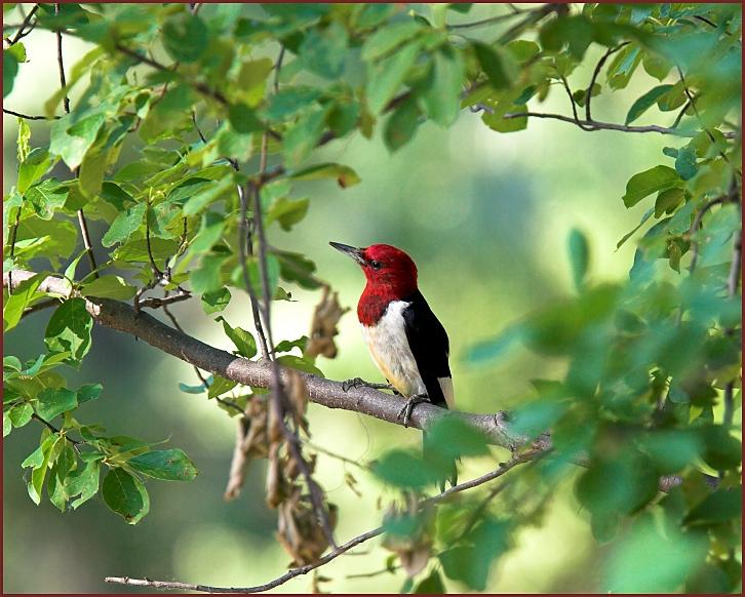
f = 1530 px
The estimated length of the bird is 0.25 m.
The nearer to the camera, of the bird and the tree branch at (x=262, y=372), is the tree branch.
